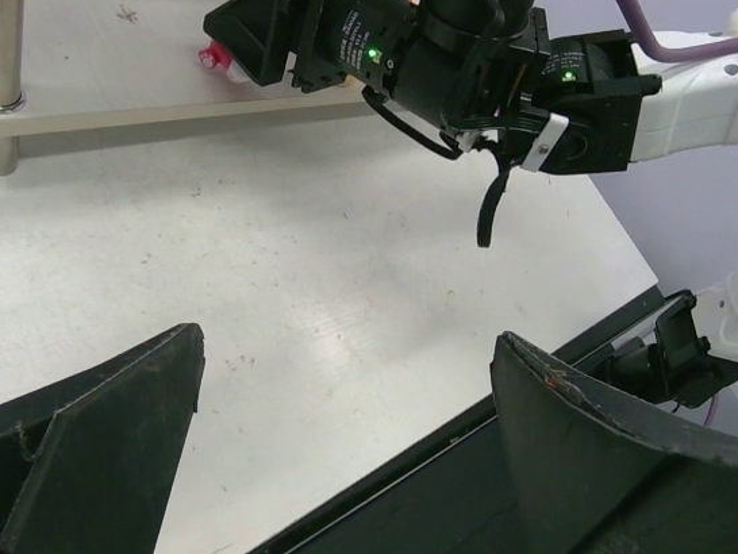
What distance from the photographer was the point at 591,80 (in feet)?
0.963

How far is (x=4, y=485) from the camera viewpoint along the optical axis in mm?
68

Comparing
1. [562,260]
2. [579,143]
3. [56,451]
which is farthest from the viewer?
[562,260]

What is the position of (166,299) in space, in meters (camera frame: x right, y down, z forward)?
(-0.147, 0.016, 0.384)

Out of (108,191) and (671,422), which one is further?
(108,191)

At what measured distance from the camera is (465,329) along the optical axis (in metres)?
0.532

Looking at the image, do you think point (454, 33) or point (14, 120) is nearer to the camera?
point (454, 33)

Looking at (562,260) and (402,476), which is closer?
(402,476)

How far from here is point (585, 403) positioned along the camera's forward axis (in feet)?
0.301

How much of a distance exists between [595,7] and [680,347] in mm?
579

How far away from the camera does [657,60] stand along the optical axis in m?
0.300

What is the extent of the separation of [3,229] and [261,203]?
195 millimetres

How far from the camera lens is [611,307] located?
692mm

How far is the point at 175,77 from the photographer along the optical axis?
398mm

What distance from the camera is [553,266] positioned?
0.665 metres

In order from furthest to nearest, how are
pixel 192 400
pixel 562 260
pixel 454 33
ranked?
pixel 562 260
pixel 454 33
pixel 192 400

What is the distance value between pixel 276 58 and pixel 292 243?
0.551 feet

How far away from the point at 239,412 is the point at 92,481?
0.966ft

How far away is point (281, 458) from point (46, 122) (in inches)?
10.70

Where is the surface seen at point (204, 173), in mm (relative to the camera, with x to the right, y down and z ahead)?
(-140, -88, 452)

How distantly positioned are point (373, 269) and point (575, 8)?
62.6 cm

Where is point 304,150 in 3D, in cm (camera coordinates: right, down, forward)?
(-6.4, -12.5, 52.8)

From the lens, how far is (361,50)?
1.037 feet
